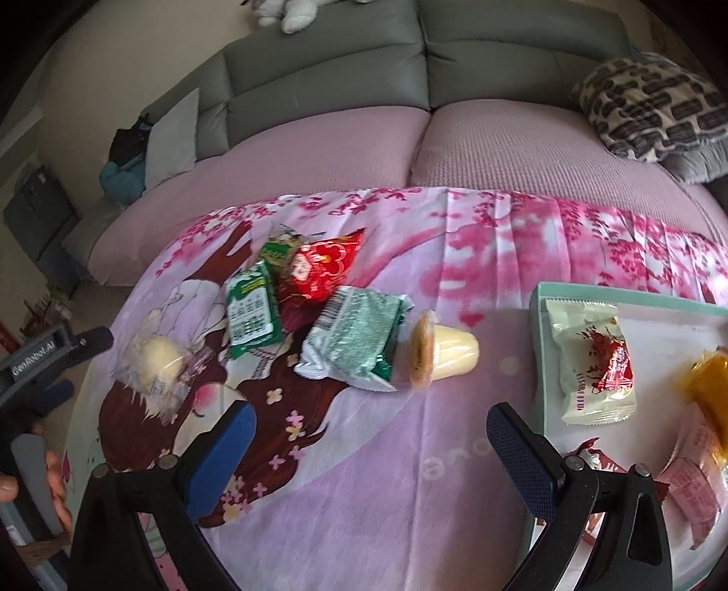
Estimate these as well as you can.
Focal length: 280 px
From the viewpoint of this photo, pixel (578,160) is 27.7 centimeters away.
In this image, the depth of pixel (515,102) is roughly 48.7 centimeters.
Taking depth into account, pixel (212,139) and pixel (179,153) are 15.7 centimeters apart.
As for pixel (212,139) and pixel (592,227), the farther away is pixel (212,139).
Between pixel (563,390) and pixel (226,475), the one that comes first in depth is pixel (226,475).
Pixel (179,153) is at a depth of 80.6 centimeters.
